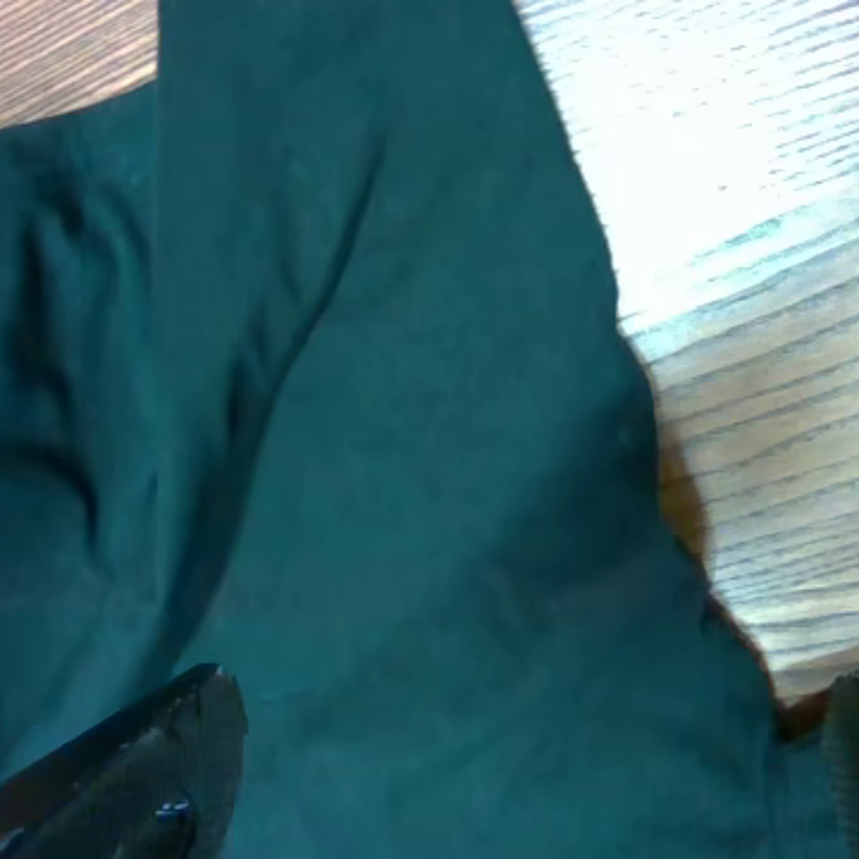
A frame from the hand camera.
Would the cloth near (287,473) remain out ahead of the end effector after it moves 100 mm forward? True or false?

true

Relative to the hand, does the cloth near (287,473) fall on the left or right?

left

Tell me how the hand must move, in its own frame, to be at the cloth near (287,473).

left: 92 mm, down: 65 mm, forward: 182 mm

